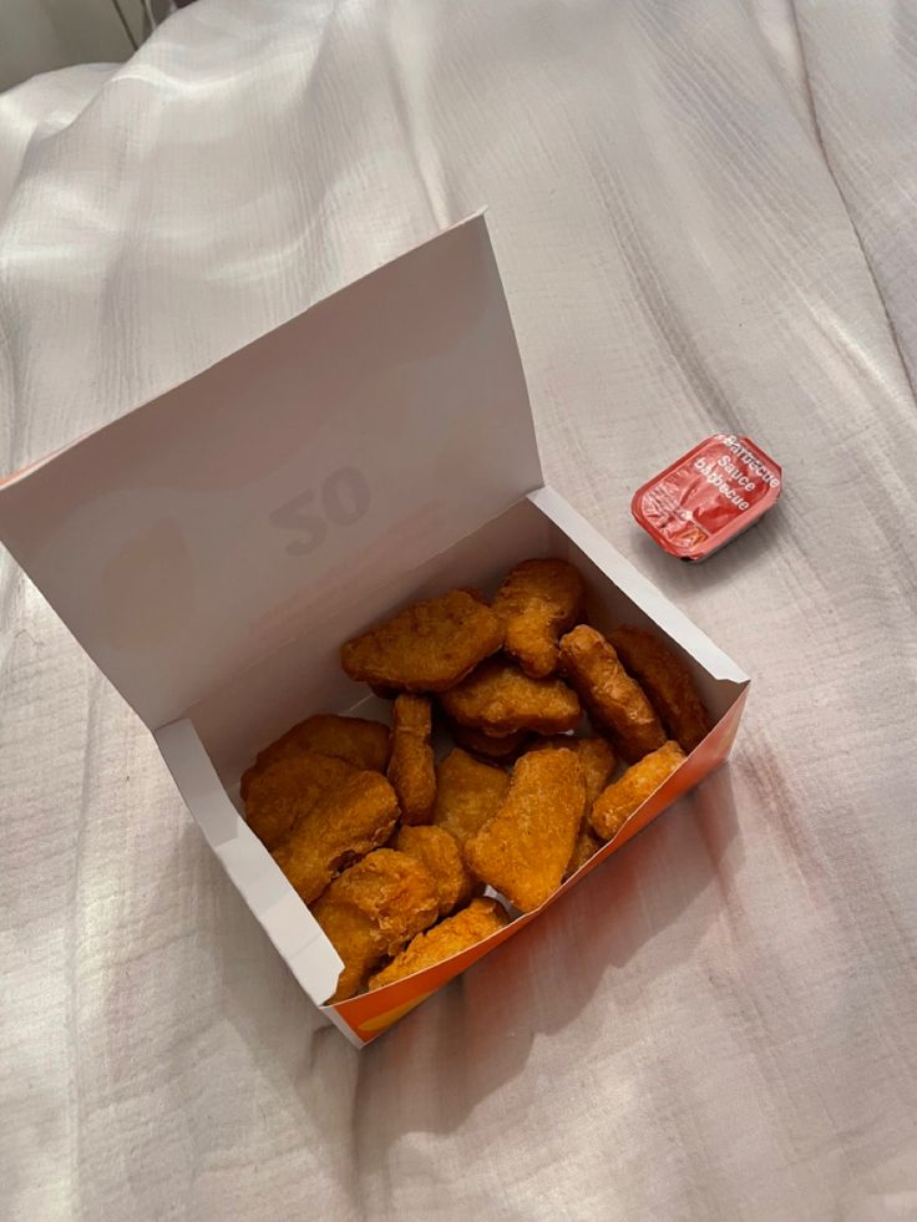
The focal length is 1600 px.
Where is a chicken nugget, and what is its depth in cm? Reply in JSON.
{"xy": [425, 644], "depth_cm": 53.2}
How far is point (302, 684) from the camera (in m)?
0.550
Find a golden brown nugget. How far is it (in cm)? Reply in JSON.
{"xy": [531, 830], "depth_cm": 49.5}
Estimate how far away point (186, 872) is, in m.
0.540
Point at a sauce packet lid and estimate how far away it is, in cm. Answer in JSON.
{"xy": [708, 496], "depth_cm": 60.0}
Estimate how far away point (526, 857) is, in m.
0.490
